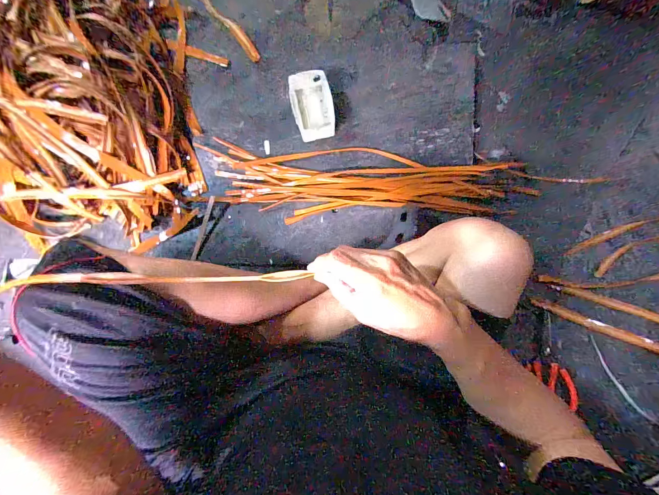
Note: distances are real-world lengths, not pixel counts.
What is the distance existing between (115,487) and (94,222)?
44.1 cm

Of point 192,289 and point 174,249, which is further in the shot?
point 174,249

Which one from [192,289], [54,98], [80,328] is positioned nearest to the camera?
[80,328]

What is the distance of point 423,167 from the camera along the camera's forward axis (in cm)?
55.1

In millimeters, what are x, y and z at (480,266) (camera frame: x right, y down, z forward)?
(179, 22, 352)

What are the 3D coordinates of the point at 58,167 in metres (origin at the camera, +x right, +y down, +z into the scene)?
(-0.434, -0.128, 0.498)

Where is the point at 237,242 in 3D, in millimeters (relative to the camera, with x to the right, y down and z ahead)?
(-163, -10, 542)

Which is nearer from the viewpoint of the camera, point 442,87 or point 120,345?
point 120,345

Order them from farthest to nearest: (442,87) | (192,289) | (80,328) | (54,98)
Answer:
(442,87)
(54,98)
(192,289)
(80,328)

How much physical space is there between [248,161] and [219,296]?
0.844ft

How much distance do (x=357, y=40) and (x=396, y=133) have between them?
0.191 metres

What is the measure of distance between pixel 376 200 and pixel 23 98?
0.557 meters

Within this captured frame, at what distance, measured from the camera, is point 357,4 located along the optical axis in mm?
587

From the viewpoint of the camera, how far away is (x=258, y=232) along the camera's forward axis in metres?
0.545

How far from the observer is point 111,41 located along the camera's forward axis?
503 mm

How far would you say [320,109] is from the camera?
0.548m

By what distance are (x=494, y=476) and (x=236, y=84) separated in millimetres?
679

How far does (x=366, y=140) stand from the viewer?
1.817 feet

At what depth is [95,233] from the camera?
21.74 inches

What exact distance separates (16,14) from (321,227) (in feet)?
1.873

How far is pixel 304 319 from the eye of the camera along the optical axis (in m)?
0.464

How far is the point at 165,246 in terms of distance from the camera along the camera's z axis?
1.752 ft

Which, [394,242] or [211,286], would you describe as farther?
[394,242]
